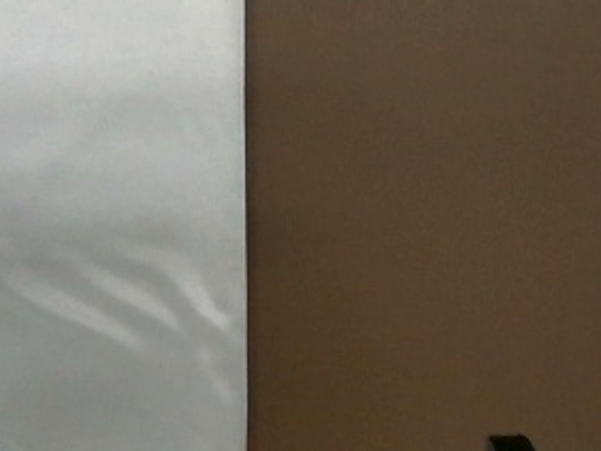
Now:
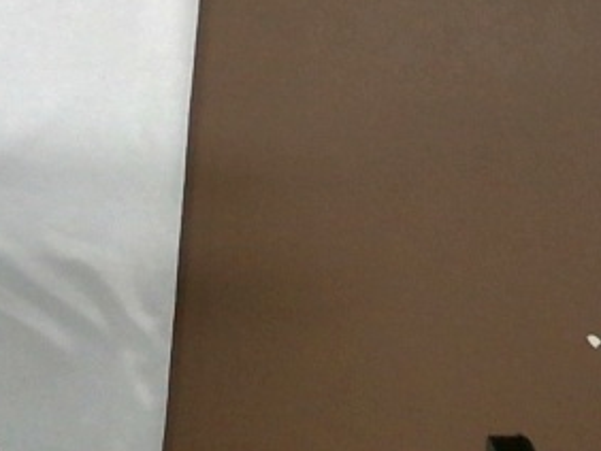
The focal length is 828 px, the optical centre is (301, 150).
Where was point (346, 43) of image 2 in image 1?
[402, 16]
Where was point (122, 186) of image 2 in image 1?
[181, 183]
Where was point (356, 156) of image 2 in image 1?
[421, 132]
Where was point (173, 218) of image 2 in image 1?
[237, 211]
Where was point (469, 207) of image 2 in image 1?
[541, 174]
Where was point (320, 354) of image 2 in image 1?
[398, 335]
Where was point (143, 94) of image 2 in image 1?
[194, 87]
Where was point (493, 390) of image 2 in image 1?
[576, 355]
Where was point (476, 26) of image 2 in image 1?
out of view
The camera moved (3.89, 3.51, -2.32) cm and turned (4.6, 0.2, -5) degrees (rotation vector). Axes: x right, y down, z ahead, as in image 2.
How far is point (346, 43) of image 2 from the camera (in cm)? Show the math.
Match in image 1: (402, 16)
Lens distortion: small
With the camera's turn undone = (402, 16) rotated by (-4.6, -0.2, 5) degrees = (406, 93)
Parallax in x = 406 - 346 = 60 px
Pixels from centre = 406 - 301 = 105 px
Depth = (focal length * move right - pixels from centre * move ahead) / parallax = (828 * 3.89 - 105 * (-2.32)) / 60 = (3220.92 - (-243.6)) / 60 = 3464.52 / 60 = 57.7 cm
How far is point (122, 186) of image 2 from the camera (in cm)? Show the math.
Match in image 1: (181, 183)
Lens distortion: small
With the camera's turn undone = (181, 183) rotated by (-4.6, -0.2, 5) degrees = (172, 239)
Parallax in y = 239 - 186 = 53 px
Pixels from centre = 239 - 150 = 89 px
Depth = (focal length * move down - pixels from centre * move ahead) / parallax = (828 * 3.51 - 89 * (-2.32)) / 53 = (2906.28 - (-206.48)) / 53 = 3112.76 / 53 = 58.7 cm
